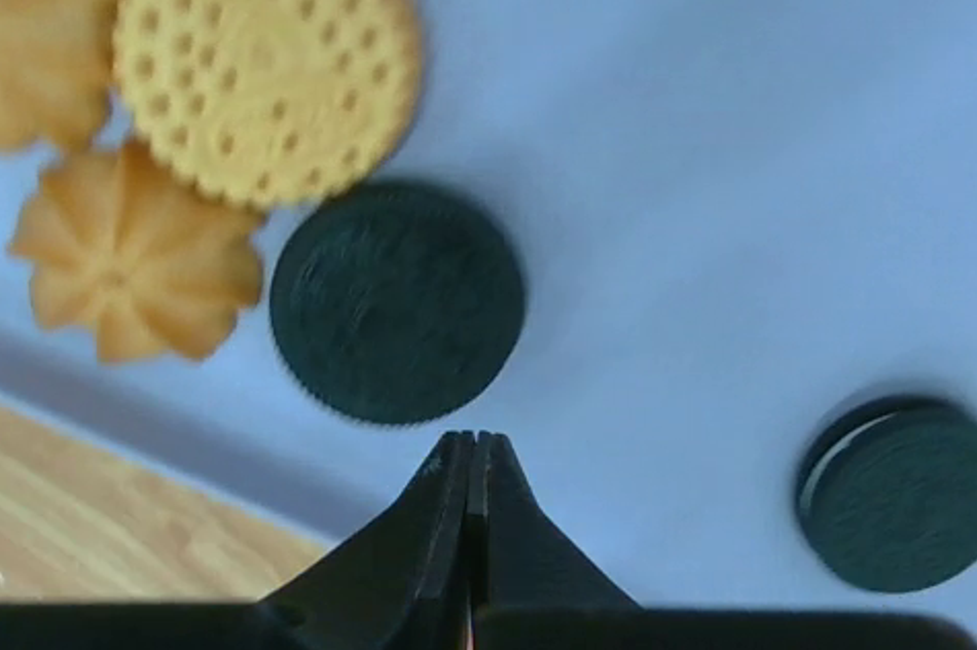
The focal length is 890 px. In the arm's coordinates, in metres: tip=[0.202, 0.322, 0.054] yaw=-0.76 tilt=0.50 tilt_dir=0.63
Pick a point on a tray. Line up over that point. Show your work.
Tray: at (893, 124)
Where the gripper would land: (470, 394)
Gap right in the picture ≈ 0.082 m
Gap up in the picture ≈ 0.049 m
Picture right, in the arm's axes = (cos(yaw), sin(yaw)) = (cos(-0.76), sin(-0.76)) = (0.725, -0.689)
Picture up, in the arm's axes = (-sin(yaw), cos(yaw)) = (0.689, 0.725)
Move = gap right × picture right + gap up × picture up = 0.082 × (0.725, -0.689) + 0.049 × (0.689, 0.725) = (0.093, -0.021) m
Goal = tip + move = (0.202, 0.322) + (0.093, -0.021) = (0.295, 0.301) m
Length of the move = √(0.093² + (-0.021)²) = 0.095 m
Lined up before the move (within 0.02 m)? 0.095 ≥ 0.02, so no
